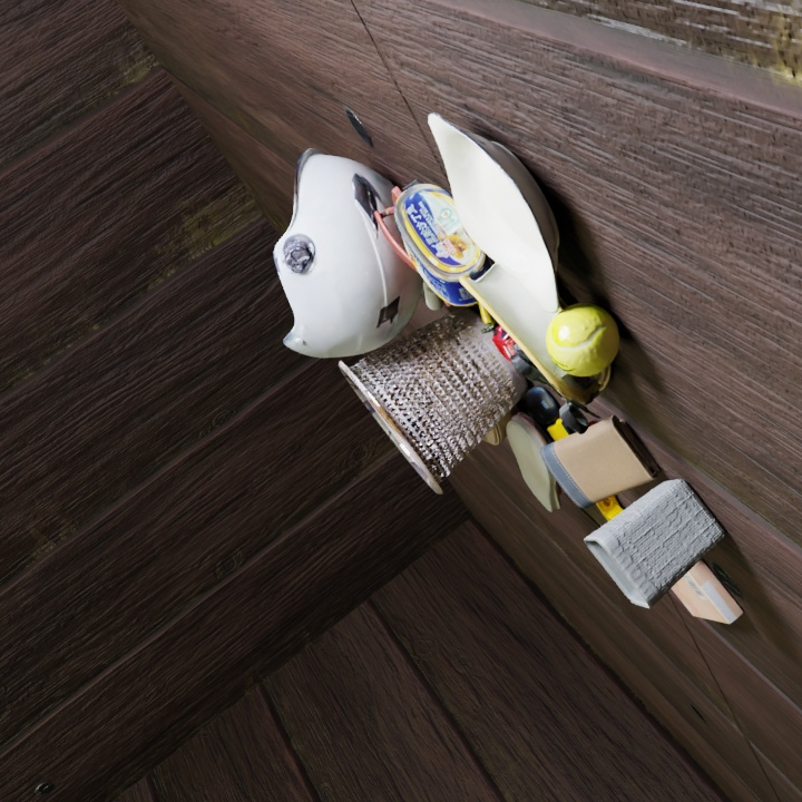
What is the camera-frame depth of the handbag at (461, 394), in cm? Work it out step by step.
Edge pixels: (458, 310), (458, 458)
Actual size parallel to the image plane ≈ 22.6 cm
Size in pixels = 458 - 310 = 148 px
Focal length ≈ 1020 px
Distance from the camera = focal length * actual size / size in pixels = 1020 * 22.6 / 148 = 155.8 cm
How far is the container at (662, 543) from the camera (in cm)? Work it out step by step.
Edge pixels: (610, 577), (704, 503)
Actual size parallel to the image plane ≈ 12.6 cm
Size in pixels = sqrt((704 - 610)^2 + (577 - 503)^2) = 120 px
Distance from the camera = focal length * actual size / size in pixels = 1020 * 12.6 / 120 = 107.1 cm
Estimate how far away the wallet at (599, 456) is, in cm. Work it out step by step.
Edge pixels: (557, 483), (643, 445)
Actual size parallel to the image plane ≈ 10.4 cm
Size in pixels = sqrt((643 - 557)^2 + (483 - 445)^2) = 94 px
Distance from the camera = focal length * actual size / size in pixels = 1020 * 10.4 / 94 = 112.9 cm
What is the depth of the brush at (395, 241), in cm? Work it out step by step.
Edge pixels: (391, 187), (441, 309)
Actual size parallel to the image plane ≈ 15.1 cm
Size in pixels = sqrt((441 - 391)^2 + (309 - 187)^2) = 132 px
Distance from the camera = focal length * actual size / size in pixels = 1020 * 15.1 / 132 = 116.7 cm
